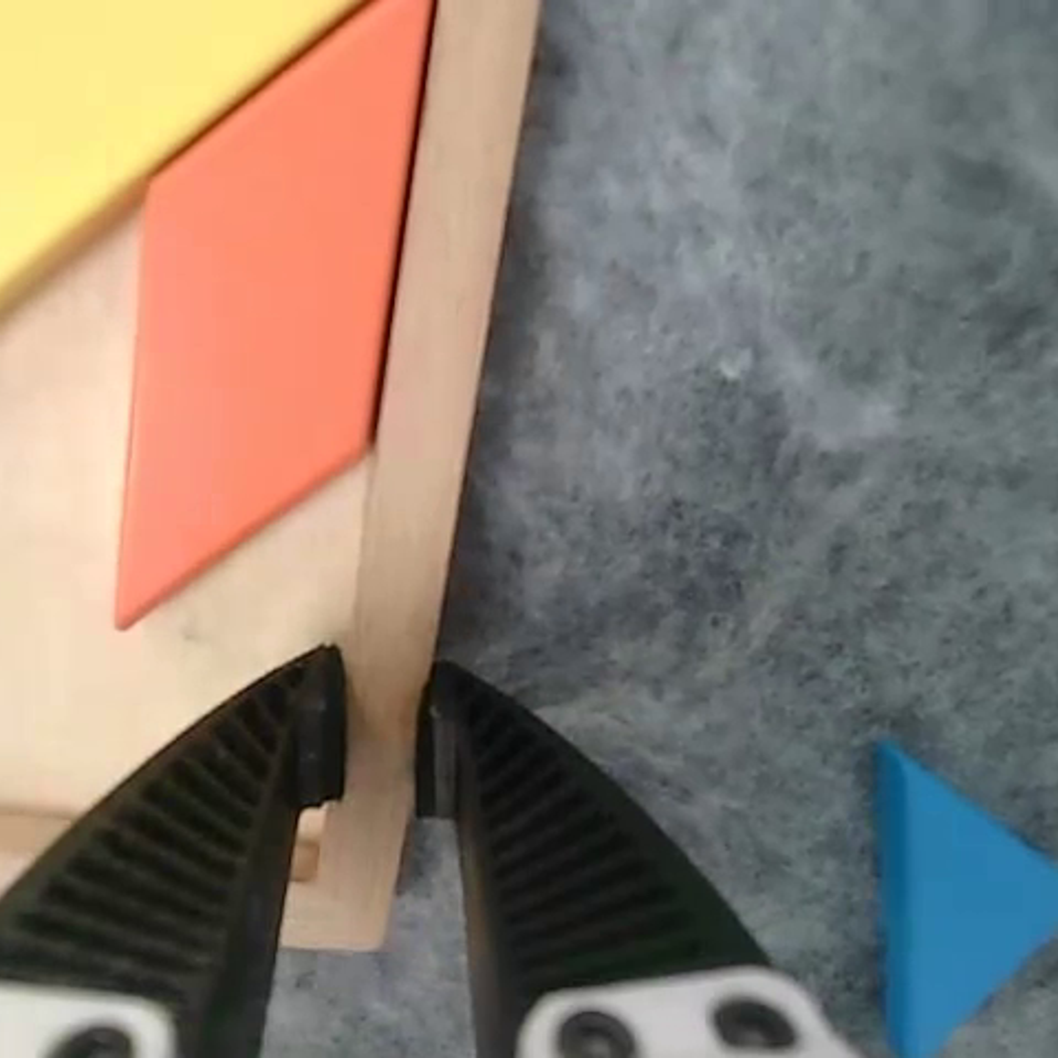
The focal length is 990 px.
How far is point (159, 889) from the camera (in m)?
0.08
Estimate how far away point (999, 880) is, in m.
0.13
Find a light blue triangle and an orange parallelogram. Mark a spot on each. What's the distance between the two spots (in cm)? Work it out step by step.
Light blue triangle: at (955, 893), depth ≈ 13.1 cm
Orange parallelogram: at (272, 331), depth ≈ 10.5 cm
Difference in the image plane ≈ 10.9 cm
Depth difference = 13.1 - 10.5 = 2.6 cm
Total distance = √(difference in the image plane² + depth difference²) = √(10.9² + 2.6²) = 11.2 cm
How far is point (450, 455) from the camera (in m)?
0.11
